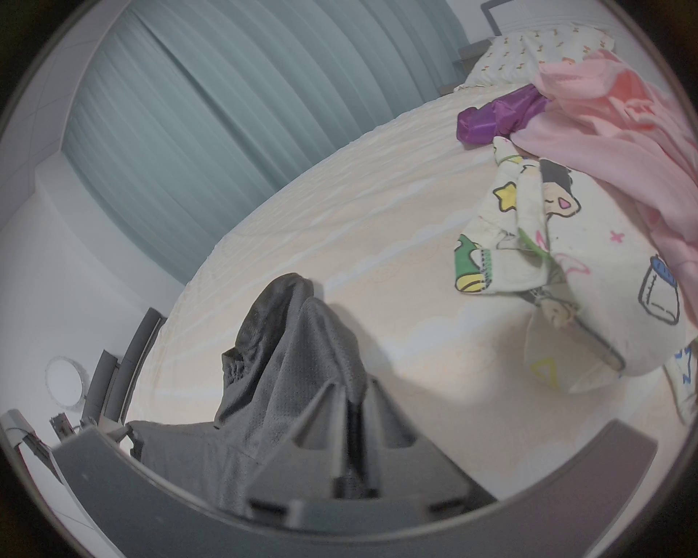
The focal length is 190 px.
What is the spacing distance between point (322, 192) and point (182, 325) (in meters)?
0.53

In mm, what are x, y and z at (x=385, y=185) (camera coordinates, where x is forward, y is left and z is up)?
(236, -50, 125)

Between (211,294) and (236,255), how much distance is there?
136 mm

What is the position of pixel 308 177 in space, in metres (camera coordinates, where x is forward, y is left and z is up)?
(0.656, 0.153, 0.383)

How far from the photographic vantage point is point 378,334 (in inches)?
4.33

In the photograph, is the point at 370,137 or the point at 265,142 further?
the point at 265,142

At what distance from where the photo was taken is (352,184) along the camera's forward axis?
0.31 metres

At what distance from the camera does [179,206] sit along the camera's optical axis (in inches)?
47.48

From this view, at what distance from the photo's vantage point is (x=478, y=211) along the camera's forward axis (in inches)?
3.94

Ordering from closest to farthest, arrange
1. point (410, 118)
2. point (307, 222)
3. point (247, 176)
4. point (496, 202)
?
point (496, 202) → point (307, 222) → point (410, 118) → point (247, 176)

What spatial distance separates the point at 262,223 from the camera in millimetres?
555

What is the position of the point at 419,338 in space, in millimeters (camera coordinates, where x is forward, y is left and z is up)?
(95, -38, -32)

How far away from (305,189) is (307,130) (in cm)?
79.0

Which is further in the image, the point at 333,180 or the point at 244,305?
the point at 333,180

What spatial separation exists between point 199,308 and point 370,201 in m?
0.46

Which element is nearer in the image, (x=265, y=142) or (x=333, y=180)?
(x=333, y=180)

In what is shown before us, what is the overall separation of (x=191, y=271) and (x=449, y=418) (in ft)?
8.04

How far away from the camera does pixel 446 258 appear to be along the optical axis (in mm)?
116

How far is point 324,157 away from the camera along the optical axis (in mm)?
1082

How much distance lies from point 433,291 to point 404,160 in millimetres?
253

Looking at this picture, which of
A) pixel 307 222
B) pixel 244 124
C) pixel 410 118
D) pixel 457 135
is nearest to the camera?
pixel 457 135

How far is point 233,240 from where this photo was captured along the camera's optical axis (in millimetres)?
727

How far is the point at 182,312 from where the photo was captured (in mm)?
530
